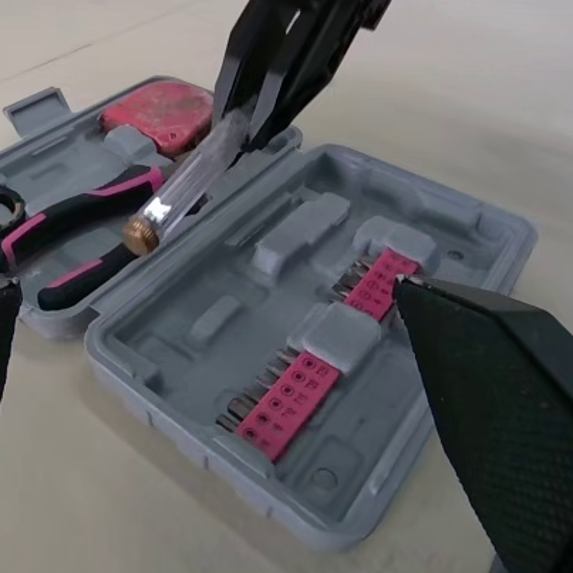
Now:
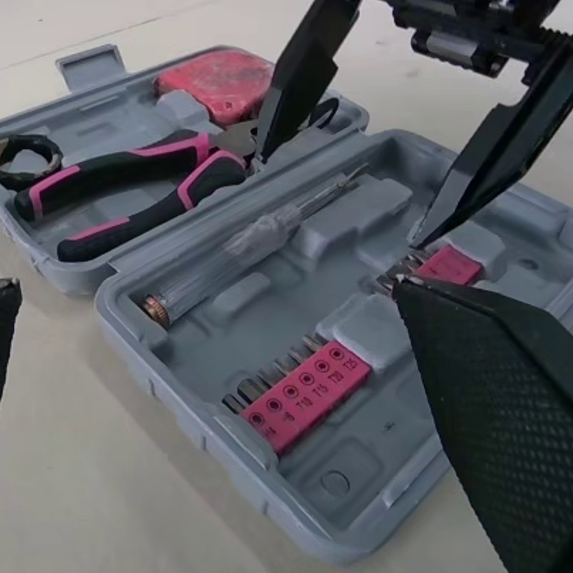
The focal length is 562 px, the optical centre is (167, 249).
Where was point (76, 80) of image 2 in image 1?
[24, 126]
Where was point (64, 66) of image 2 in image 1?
[12, 113]
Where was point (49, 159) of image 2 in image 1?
[11, 208]
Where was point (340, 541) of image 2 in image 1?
[338, 530]
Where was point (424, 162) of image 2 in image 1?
[356, 172]
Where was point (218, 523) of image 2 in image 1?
[229, 533]
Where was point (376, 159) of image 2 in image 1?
[314, 175]
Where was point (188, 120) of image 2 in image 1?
[138, 154]
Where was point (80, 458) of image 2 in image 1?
[95, 494]
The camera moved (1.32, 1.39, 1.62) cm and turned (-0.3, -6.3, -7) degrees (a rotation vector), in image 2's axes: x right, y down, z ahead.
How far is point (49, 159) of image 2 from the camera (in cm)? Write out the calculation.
Match in image 1: (11, 208)
Lens distortion: small
Without the rotation = (11, 208) rotated by (0.3, 6.3, 7) degrees = (82, 191)
Parallax in x = 82 - 49 = 33 px
Pixels from centre = 82 - 167 = -85 px
Depth = (focal length × move right - pixels from centre × move ahead) / parallax = (562 × 1.32 - (-85) × 1.62) / 33 = (741.84 - (-137.7)) / 33 = 879.54 / 33 = 26.7 cm
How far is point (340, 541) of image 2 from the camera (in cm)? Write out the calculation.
Match in image 1: (338, 530)
Lens distortion: small
Without the rotation = (338, 530) rotated by (0.3, 6.3, 7) degrees = (370, 560)
Parallax in x = 370 - 340 = 30 px
Pixels from centre = 370 - 167 = 203 px
Depth = (focal length × move right - pixels from centre × move ahead) / parallax = (562 × 1.32 - 203 × 1.62) / 30 = (741.84 - 328.86) / 30 = 412.98 / 30 = 13.8 cm
